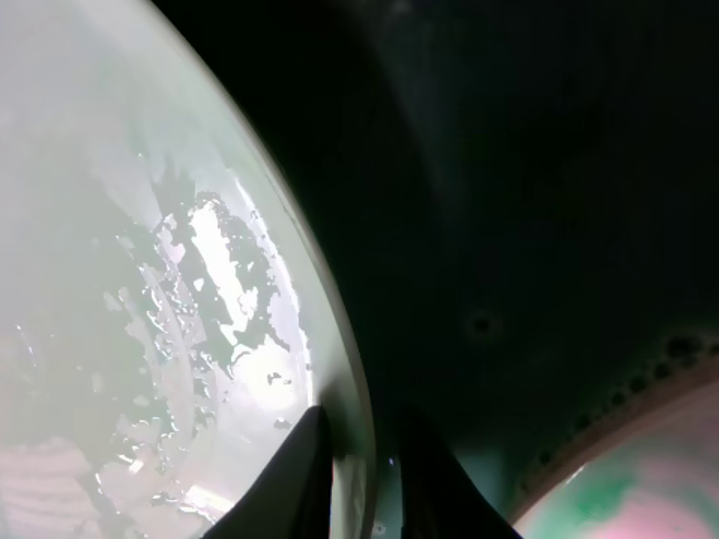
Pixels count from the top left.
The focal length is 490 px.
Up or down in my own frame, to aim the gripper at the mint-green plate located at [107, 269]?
Up

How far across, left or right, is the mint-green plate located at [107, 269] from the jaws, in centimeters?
Left by 5.5 centimeters

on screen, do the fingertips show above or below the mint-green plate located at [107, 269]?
Below

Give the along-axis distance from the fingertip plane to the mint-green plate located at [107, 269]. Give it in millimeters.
About 25 millimeters

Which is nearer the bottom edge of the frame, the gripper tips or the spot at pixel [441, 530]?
The spot at pixel [441, 530]

